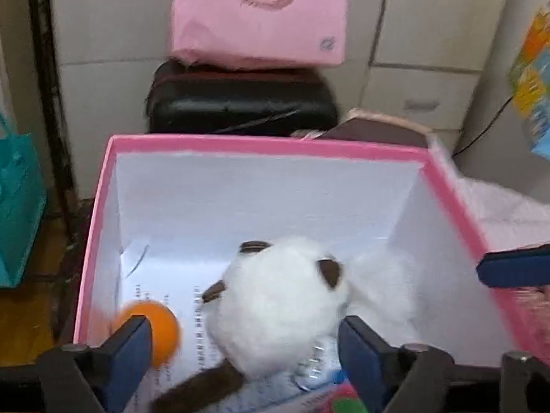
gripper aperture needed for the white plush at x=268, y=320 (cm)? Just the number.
8.2

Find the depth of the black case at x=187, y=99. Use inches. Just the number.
32.0

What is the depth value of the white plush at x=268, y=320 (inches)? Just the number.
9.7

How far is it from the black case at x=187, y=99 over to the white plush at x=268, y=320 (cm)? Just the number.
63.2

